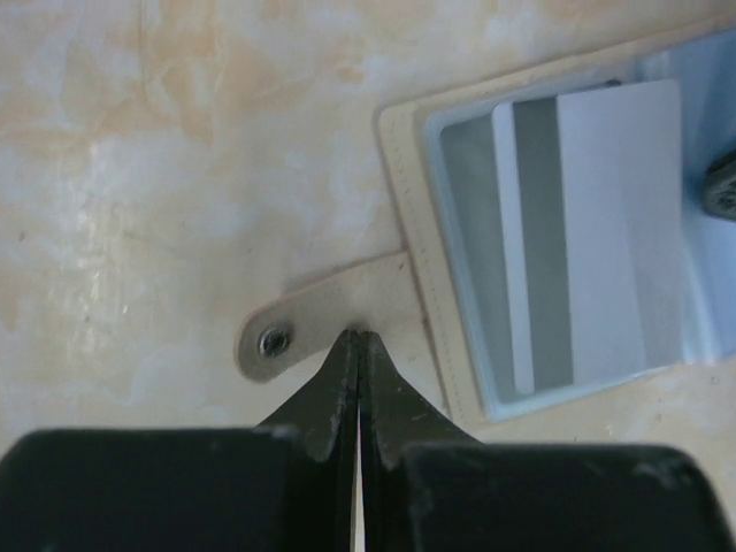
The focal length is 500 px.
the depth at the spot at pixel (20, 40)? about 5.0 in
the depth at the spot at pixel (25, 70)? about 5.0 in
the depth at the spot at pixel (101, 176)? about 5.3 in
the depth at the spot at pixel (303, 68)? about 5.3 in
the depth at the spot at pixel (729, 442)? about 7.0 in
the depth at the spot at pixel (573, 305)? about 5.9 in
